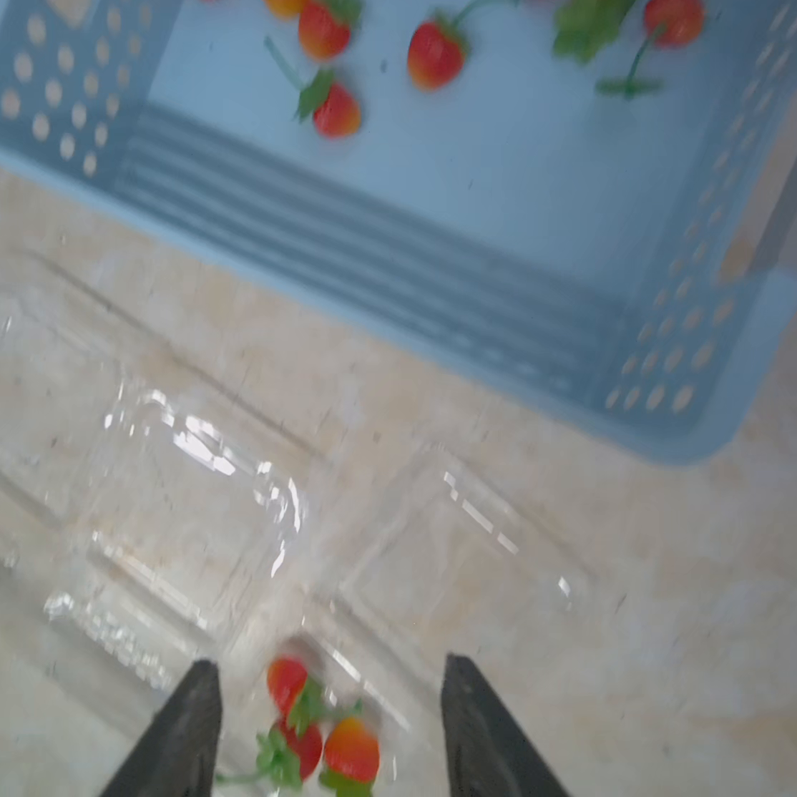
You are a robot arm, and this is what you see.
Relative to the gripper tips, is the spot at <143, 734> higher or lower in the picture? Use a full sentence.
The spot at <143, 734> is lower in the picture.
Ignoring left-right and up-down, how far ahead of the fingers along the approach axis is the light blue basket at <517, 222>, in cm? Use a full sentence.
Measured along the approach axis, the fingertips are short of the light blue basket at <517, 222> by 17.2 cm.
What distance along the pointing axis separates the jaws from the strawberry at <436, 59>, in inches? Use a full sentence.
The along-axis distance from the fingertips to the strawberry at <436, 59> works out to 8.0 in.
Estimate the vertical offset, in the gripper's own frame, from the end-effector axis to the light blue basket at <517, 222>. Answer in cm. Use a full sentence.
The gripper's vertical error to the light blue basket at <517, 222>, expressed in its own frame, is 5.0 cm up.
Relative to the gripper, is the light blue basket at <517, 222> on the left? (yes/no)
No
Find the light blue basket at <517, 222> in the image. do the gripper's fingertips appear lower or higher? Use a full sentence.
In the image, the gripper's fingertips appear lower than the light blue basket at <517, 222>.
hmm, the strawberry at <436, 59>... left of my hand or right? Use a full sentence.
With the gripper as reference, the strawberry at <436, 59> sits to the right.
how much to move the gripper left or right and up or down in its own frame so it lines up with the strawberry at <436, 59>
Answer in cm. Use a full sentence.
The alignment correction needed for the strawberry at <436, 59> in the gripper frame is 4.5 cm right and 11.4 cm up.
